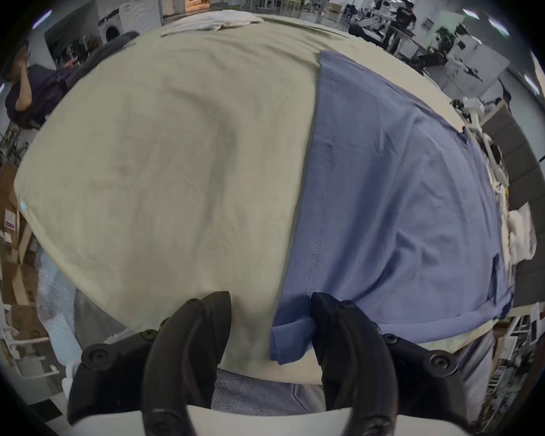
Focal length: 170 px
Q: which one is more distant the spot at pixel (404, 242) or the spot at pixel (141, 301)
a) the spot at pixel (141, 301) b) the spot at pixel (404, 242)
A: b
Q: Roughly how far is the spot at pixel (141, 301) from the spot at pixel (229, 142) in the actual scene?
a) 22.4 centimetres b) 14.1 centimetres c) 8.9 centimetres
A: b
Q: What's the z-distance of the spot at pixel (287, 140) from the camera?
a) 13.7 centimetres b) 22.1 centimetres c) 8.5 centimetres
A: a
Q: What's the depth of the spot at pixel (302, 148) in this frame?
a) 45.0 centimetres b) 24.8 centimetres c) 13.7 centimetres
A: c
Q: Depth reading at the spot at pixel (299, 132)?
a) 7.6 centimetres b) 26.3 centimetres c) 14.2 centimetres
A: c
